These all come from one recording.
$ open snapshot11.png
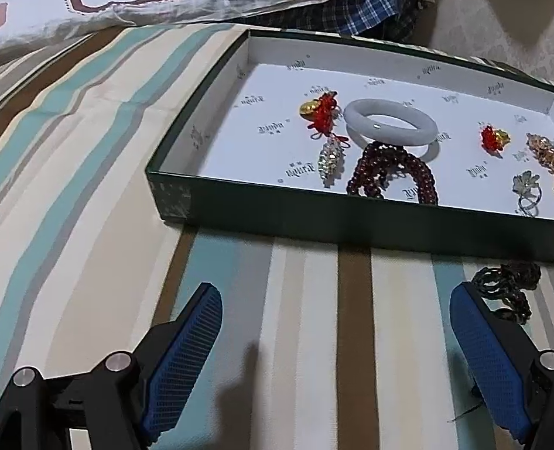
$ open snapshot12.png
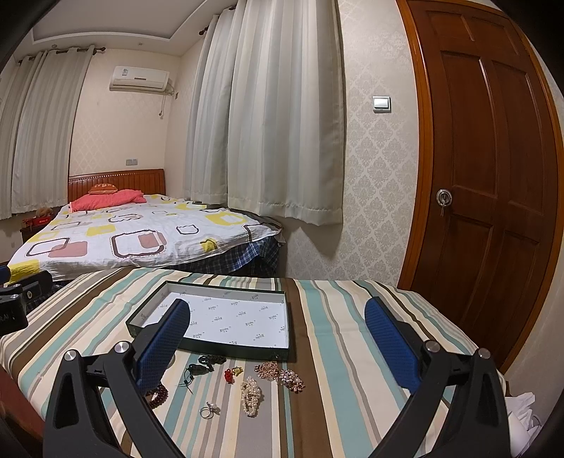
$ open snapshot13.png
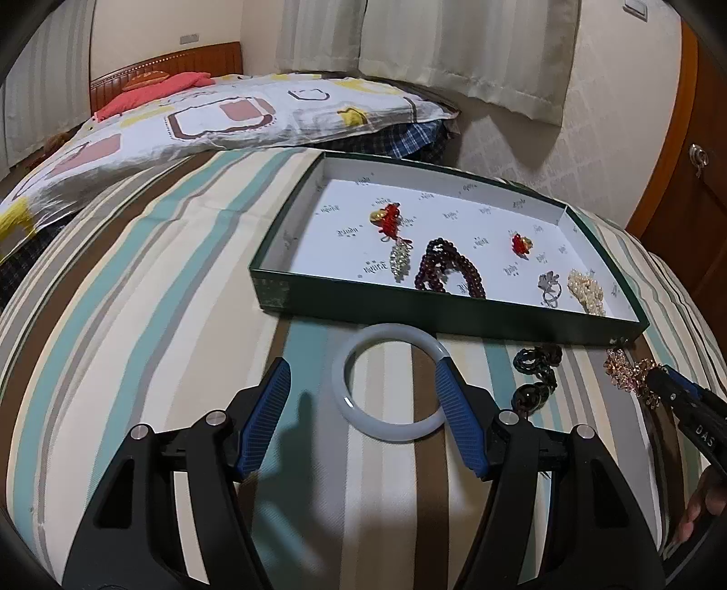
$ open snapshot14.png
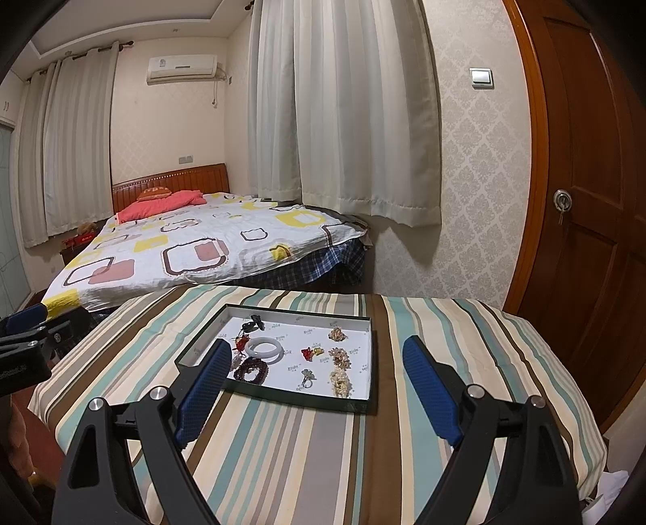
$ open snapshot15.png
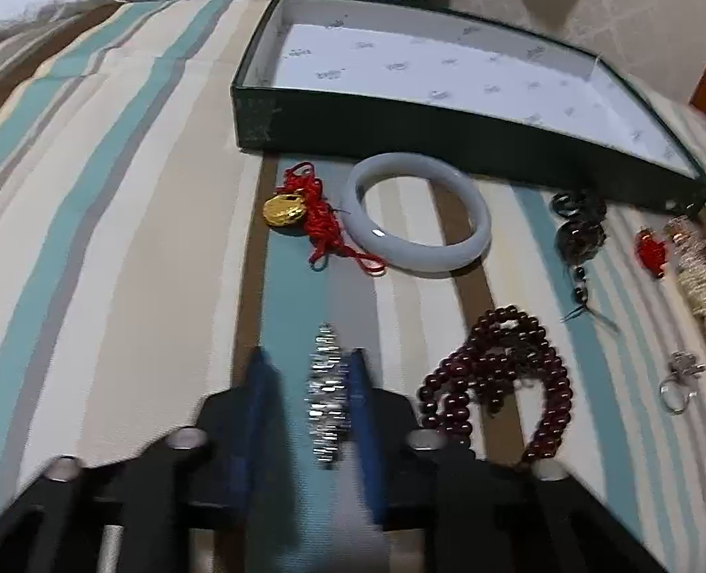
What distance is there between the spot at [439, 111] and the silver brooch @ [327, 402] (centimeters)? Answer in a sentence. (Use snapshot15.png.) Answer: Going straight from the spot at [439, 111] to the silver brooch @ [327, 402] covers 13.7 centimetres.
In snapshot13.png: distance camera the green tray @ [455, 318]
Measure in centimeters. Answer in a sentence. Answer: The estimated depth of the green tray @ [455, 318] from the camera is 16.0 centimetres.
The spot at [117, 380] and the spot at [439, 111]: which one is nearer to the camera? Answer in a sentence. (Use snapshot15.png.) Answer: For the spot at [117, 380] versus the spot at [439, 111], closer to the camera is the spot at [117, 380].
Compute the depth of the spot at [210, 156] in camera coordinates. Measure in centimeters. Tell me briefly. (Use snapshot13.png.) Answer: The camera depth at the spot at [210, 156] is 37.6 centimetres.
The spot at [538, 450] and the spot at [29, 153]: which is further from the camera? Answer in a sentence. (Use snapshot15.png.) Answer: Between the spot at [538, 450] and the spot at [29, 153], the object deeper in the scene is the spot at [29, 153].
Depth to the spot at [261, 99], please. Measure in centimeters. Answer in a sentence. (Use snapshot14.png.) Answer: The z-distance from the camera to the spot at [261, 99] is 141.6 centimetres.
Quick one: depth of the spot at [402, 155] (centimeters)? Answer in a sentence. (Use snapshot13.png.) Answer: The spot at [402, 155] appears at a camera distance of 77.4 centimetres.
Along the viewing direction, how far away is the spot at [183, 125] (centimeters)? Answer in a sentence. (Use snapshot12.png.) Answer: In camera coordinates, the spot at [183, 125] has a depth of 216.5 centimetres.
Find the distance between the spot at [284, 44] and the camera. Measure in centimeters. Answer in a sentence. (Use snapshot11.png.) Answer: The spot at [284, 44] lies at roughly 30.6 centimetres from the camera.
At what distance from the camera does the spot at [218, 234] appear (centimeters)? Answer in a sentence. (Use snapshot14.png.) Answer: From where the picture was taken, the spot at [218, 234] is about 104.5 centimetres away.
